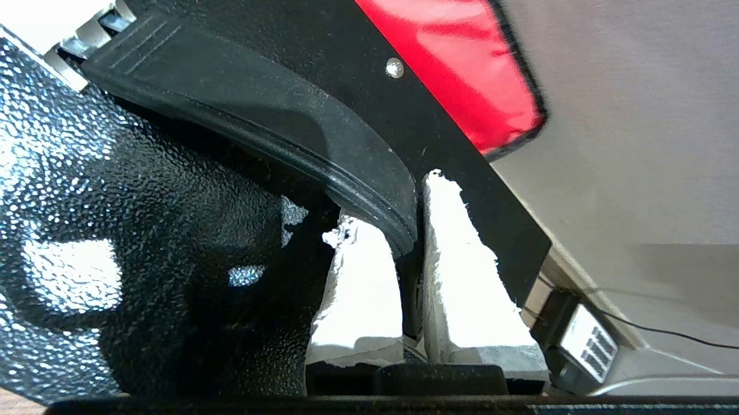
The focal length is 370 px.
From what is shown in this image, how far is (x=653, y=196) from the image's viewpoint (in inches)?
14.05

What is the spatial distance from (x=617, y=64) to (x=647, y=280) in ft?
1.11

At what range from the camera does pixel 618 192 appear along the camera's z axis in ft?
1.24

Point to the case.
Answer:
(145, 230)

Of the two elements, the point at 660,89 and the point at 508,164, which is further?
the point at 508,164

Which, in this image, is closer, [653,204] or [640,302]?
[653,204]

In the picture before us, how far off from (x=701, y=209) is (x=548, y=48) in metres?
0.21

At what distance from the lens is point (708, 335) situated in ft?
1.66

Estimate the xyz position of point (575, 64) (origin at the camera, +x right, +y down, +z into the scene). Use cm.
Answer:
(16.0, -11.5, 28.9)

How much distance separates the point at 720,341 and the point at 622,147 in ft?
1.27

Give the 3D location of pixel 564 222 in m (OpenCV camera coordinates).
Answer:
(0.247, 0.015, 0.476)

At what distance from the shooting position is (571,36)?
0.27 metres

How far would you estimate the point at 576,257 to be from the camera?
0.53 m

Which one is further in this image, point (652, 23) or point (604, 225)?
point (604, 225)

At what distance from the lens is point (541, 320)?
650mm

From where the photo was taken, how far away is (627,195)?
375 millimetres

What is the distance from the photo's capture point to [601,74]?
284 mm

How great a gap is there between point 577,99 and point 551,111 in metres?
0.03
